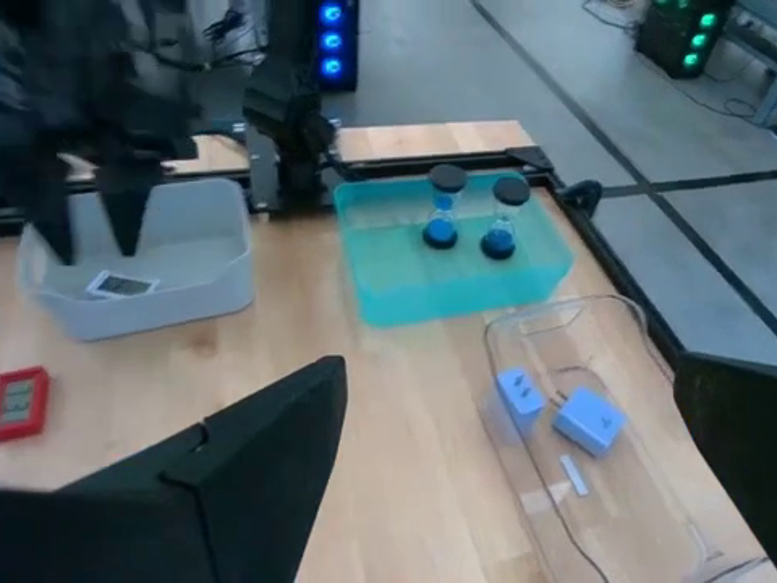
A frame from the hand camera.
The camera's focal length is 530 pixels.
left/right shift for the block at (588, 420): 0.105 m to the right
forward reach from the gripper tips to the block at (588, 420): 0.336 m
